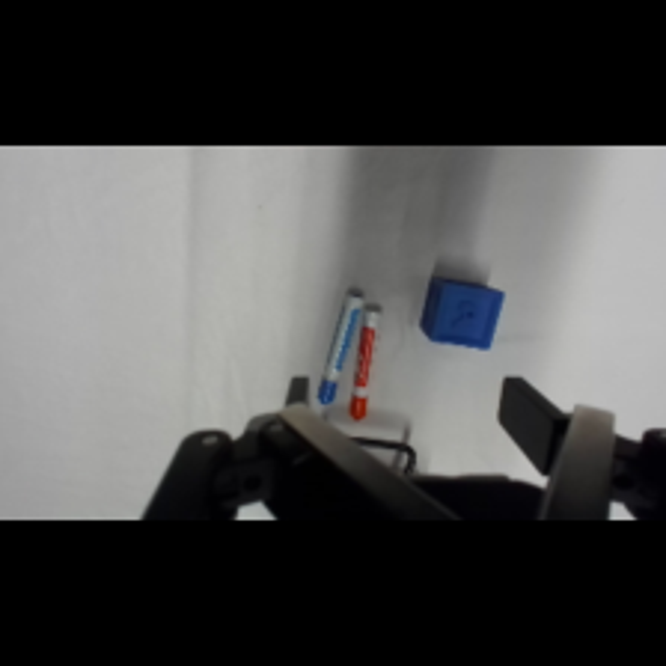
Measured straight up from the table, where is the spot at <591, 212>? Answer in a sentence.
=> Measured up from the table, the spot at <591, 212> is at 0.0 cm.
